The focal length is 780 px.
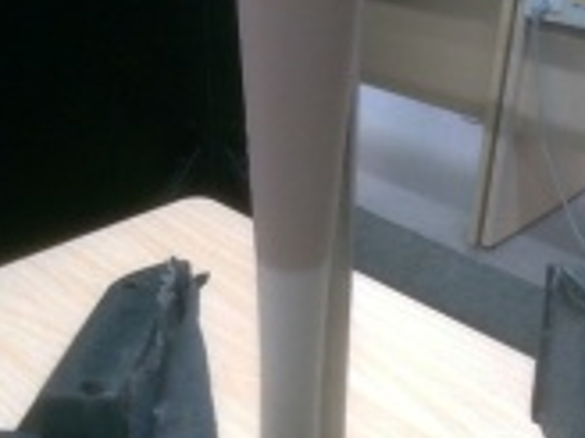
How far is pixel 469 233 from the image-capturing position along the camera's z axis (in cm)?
223.0

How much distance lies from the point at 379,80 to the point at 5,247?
1.625 m

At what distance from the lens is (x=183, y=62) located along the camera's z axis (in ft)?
2.984

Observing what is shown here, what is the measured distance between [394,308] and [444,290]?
1.448 meters

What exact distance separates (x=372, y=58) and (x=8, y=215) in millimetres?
1621

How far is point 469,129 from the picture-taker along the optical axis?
2.974m

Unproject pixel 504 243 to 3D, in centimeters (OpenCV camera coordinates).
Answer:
(61.7, 7.5, 225.2)

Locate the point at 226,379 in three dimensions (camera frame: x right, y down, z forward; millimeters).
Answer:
(-47, 114, 544)

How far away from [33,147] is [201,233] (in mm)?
209

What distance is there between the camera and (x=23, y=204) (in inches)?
31.83

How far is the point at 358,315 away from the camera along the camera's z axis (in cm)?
62.2

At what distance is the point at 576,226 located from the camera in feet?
7.722

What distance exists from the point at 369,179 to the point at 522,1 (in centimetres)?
88.3

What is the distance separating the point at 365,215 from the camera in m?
2.393

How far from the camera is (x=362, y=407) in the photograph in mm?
522

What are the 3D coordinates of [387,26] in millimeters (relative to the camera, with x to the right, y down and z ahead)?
(262, -530, 2183)

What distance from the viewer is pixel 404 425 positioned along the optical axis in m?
0.506

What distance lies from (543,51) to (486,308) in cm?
64.4
